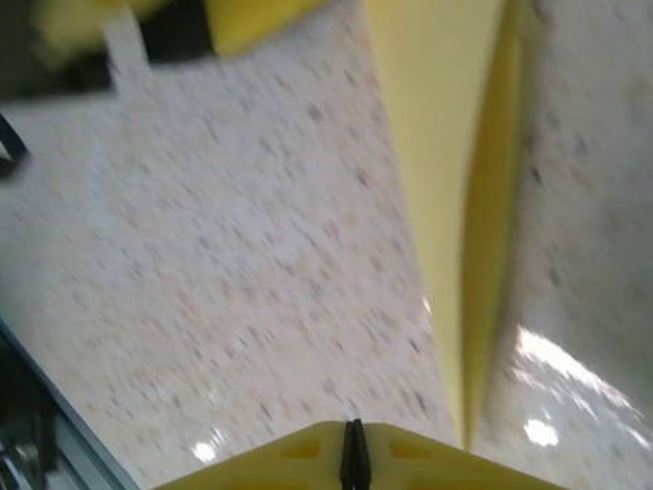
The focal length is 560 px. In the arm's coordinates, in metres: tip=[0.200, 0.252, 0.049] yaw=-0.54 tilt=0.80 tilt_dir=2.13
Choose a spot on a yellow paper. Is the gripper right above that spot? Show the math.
Yellow paper: at (452, 29)
Going straight down, the gripper lands at: (483, 378)
Offset right in the picture ≈ -0.009 m
Offset up in the picture ≈ 0.076 m
Picture right, in the arm's axes = (cos(yaw), sin(yaw)) = (cos(-0.54), sin(-0.54)) = (0.858, -0.514)
Picture up, in the arm's axes = (-sin(yaw), cos(yaw)) = (0.514, 0.858)
Move = offset right * picture right + offset up * picture up = -0.009 * (0.858, -0.514) + 0.076 * (0.514, 0.858) = (0.031, 0.070) m
New position = tip + move = (0.200, 0.252) + (0.031, 0.070) = (0.231, 0.322) m
Length of the move = sqrt(0.031^2 + 0.070^2) = 0.077 m
Lined up (within 0.02 m)? 0.077 >= 0.02, so no
